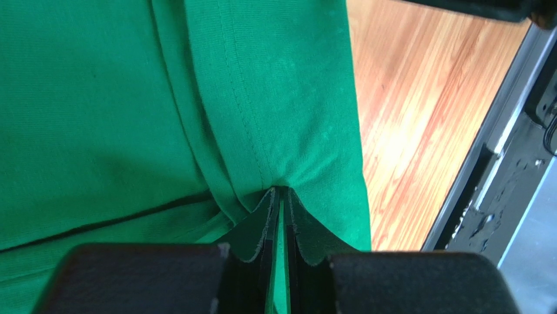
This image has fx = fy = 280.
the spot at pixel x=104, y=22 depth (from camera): 10.1cm
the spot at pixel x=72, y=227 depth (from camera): 10.8cm
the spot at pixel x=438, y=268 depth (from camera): 3.2cm
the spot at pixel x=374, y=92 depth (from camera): 17.5cm
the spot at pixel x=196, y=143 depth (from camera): 12.7cm
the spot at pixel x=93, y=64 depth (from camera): 10.2cm
